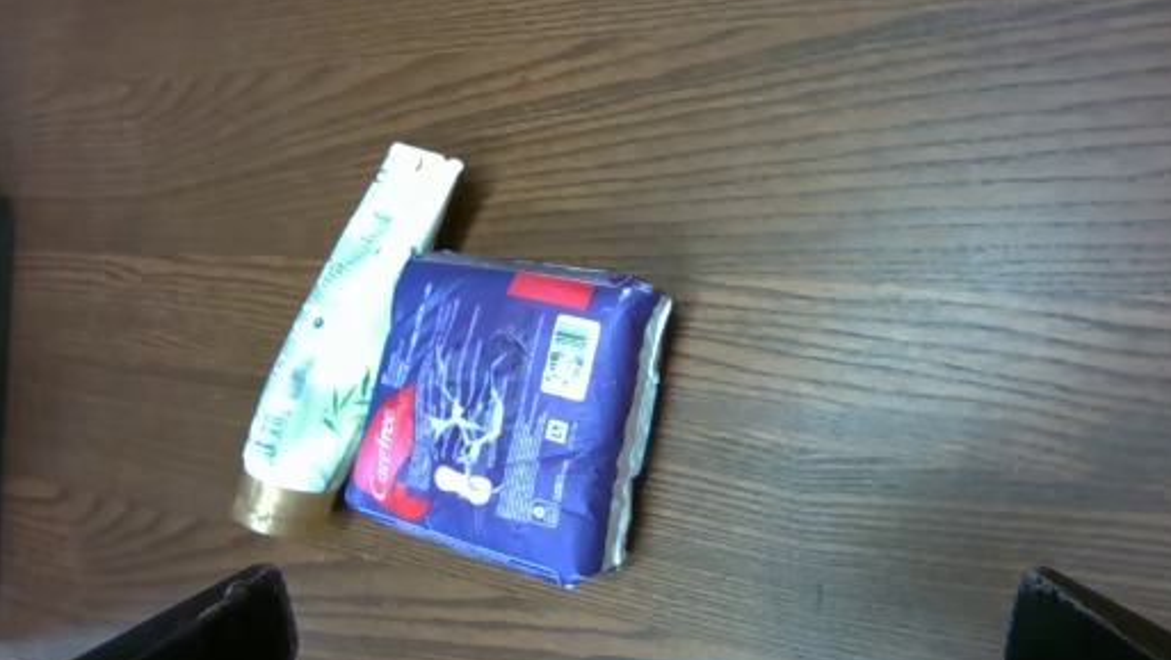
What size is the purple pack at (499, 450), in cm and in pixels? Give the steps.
Actual size ~ 12.5 cm
Edge pixels: (479, 557), (536, 266)
Size in pixels = sqrt((536 - 479)**2 + (557 - 266)**2) = 297 px
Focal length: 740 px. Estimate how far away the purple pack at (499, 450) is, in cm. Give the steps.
Distance = focal length * actual size / size in pixels = 740 * 12.5 / 297 = 31.1 cm
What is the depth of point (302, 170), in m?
0.45
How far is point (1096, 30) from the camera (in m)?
0.29
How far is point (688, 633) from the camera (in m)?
0.33
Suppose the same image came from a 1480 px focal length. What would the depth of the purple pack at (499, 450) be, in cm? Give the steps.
Distance = focal length * actual size / size in pixels = 1480 * 12.5 / 297 = 62.3 cm
